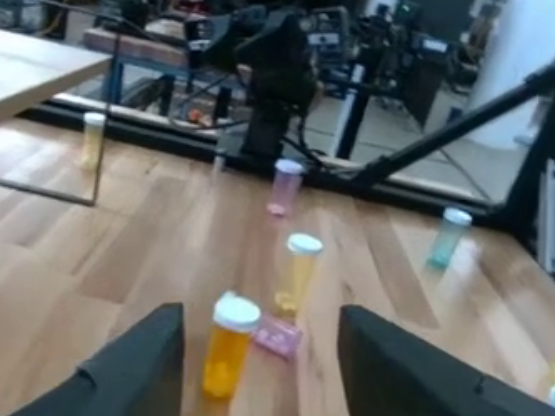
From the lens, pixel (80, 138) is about 28.5 inches away.
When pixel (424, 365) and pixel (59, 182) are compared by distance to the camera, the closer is pixel (424, 365).
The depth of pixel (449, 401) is 2.7 inches.
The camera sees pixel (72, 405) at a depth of 2.4 inches.
